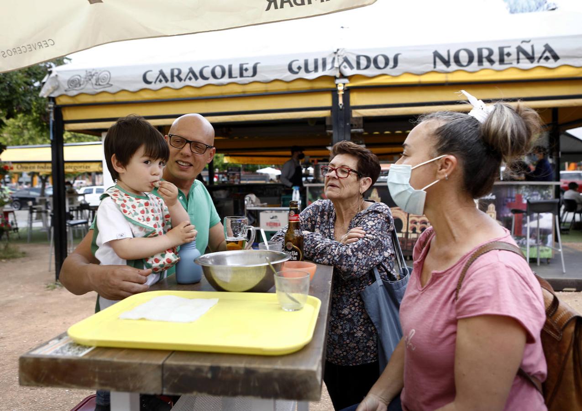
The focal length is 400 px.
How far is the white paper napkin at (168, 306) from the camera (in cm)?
130.6
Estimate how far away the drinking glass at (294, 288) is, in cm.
132.0
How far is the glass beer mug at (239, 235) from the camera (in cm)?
208.4
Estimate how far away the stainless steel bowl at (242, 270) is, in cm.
152.7
